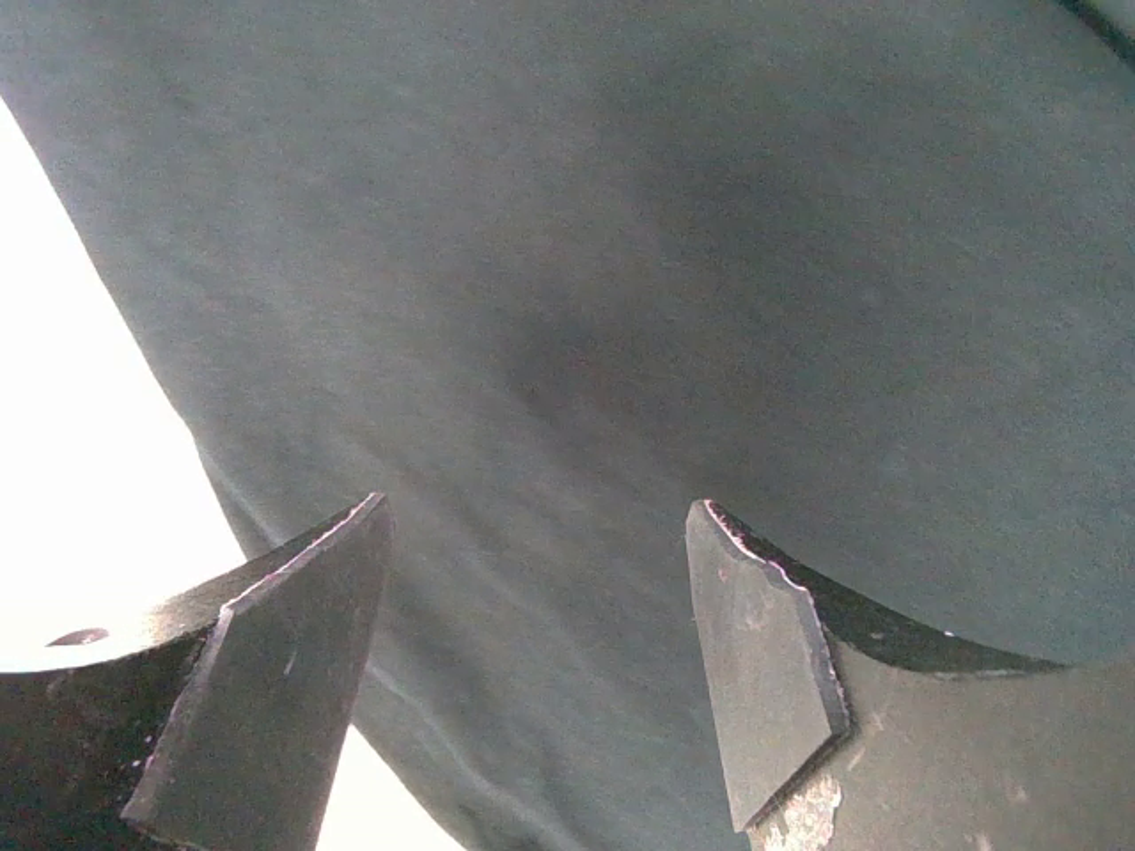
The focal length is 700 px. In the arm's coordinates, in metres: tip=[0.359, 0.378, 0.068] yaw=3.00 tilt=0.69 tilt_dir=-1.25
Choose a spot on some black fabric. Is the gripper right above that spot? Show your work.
Black fabric: at (554, 273)
Where the gripper would land: (598, 457)
Offset right in the picture ~ -0.012 m
Offset up in the picture ~ 0.048 m
Picture right, in the arm's axes = (cos(yaw), sin(yaw)) = (cos(3.00), sin(3.00)) = (-0.990, 0.141)
Picture up, in the arm's axes = (-sin(yaw), cos(yaw)) = (-0.141, -0.990)
Move = offset right * picture right + offset up * picture up = -0.012 * (-0.990, 0.141) + 0.048 * (-0.141, -0.990) = (0.005, -0.049) m
Target = tip + move = (0.359, 0.378) + (0.005, -0.049) = (0.364, 0.329) m
Length of the move = sqrt(0.005**2 + (-0.049)**2) = 0.049 m
Lined up (within 0.02 m)? 0.049 >= 0.02, so no
